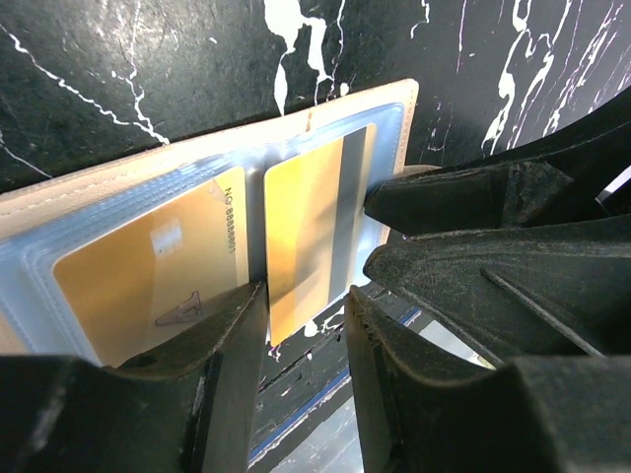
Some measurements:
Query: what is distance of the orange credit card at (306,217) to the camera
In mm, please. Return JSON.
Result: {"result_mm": 140}
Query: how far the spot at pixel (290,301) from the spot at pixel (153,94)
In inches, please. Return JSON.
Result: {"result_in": 4}
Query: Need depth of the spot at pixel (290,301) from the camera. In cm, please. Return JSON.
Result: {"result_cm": 16}
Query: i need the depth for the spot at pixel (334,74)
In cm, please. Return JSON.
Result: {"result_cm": 12}
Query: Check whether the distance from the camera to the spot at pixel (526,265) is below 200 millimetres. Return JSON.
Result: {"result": true}
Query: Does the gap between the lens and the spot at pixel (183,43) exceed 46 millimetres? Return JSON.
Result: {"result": true}
